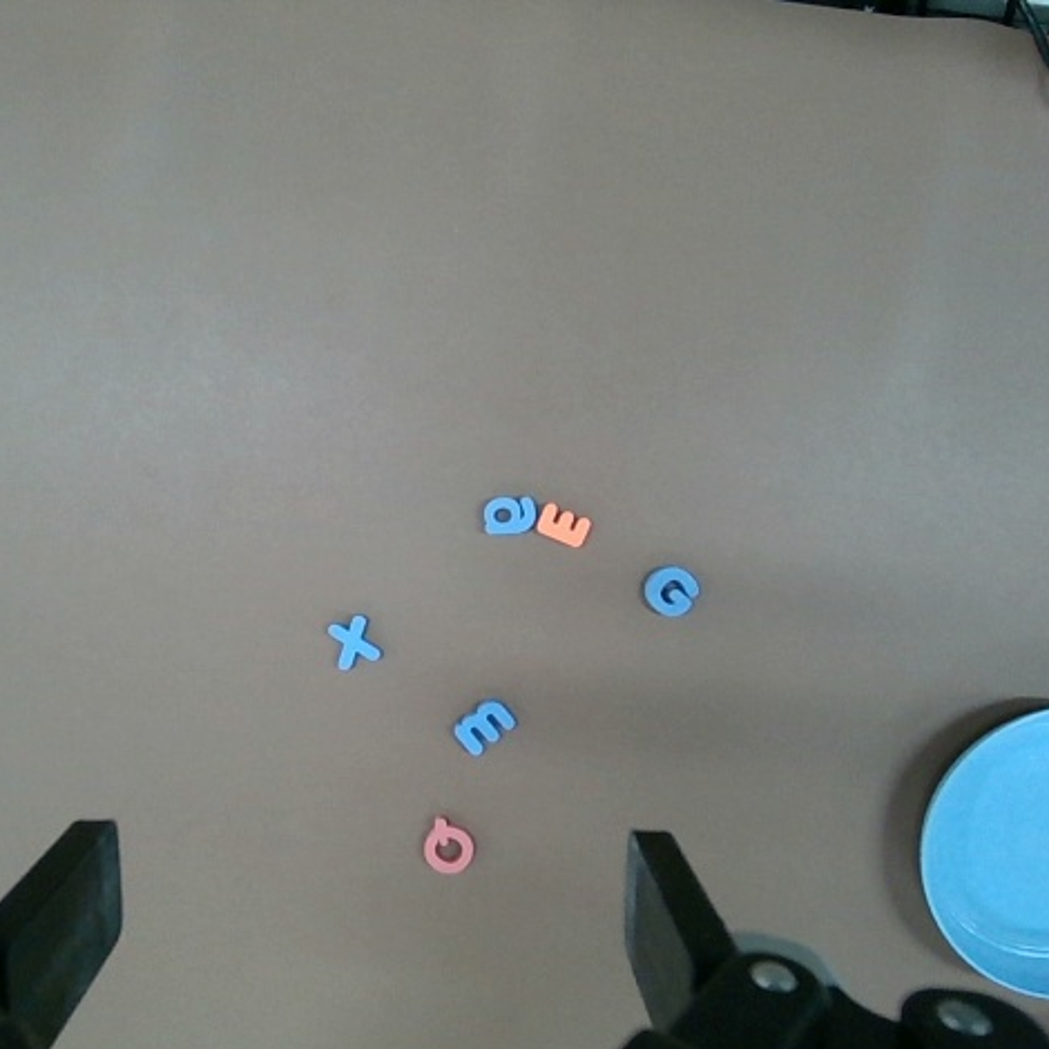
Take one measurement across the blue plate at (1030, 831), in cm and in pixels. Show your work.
Physical span ≈ 18.2 cm
Opposite edges: (1027, 717), (1027, 992)
Span in the image = 992 − 717 = 275 px
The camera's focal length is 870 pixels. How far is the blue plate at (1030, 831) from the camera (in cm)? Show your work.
Distance from the camera = focal length × physical span / span in the image = 870 × 18.2 / 275 = 57.6 cm
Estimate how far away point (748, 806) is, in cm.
58.4
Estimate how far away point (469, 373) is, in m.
0.565
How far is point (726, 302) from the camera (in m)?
0.559
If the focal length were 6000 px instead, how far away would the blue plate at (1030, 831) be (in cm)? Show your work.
Distance from the camera = focal length × physical span / span in the image = 6000 × 18.2 / 275 = 397.1 cm
